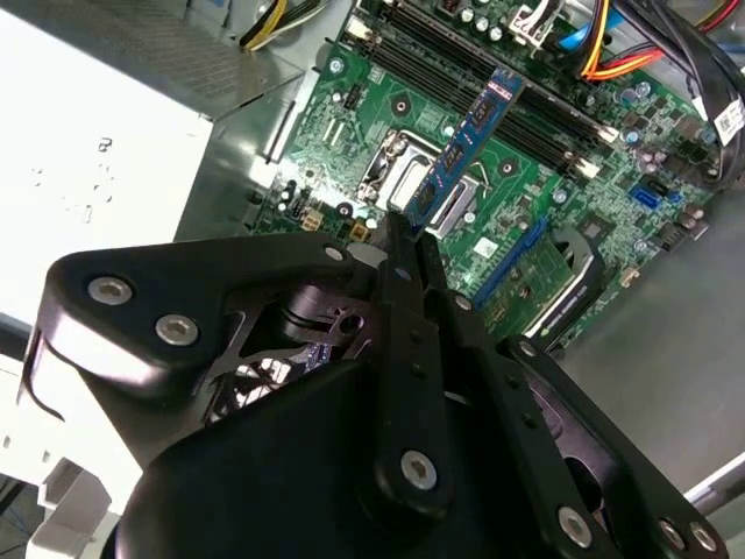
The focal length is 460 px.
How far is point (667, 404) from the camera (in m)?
0.238
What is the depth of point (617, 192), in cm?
28.5
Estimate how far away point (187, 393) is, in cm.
7.3
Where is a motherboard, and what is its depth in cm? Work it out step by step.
Pixel: (586, 185)
Opposite edges: (318, 80), (685, 238)
Span in pixels = sqrt((685 - 318)**2 + (238 - 80)**2) = 400 px
Actual span ~ 24.5 cm
Depth = focal length * actual span / span in pixels = 460 * 24.5 / 400 = 28.2 cm
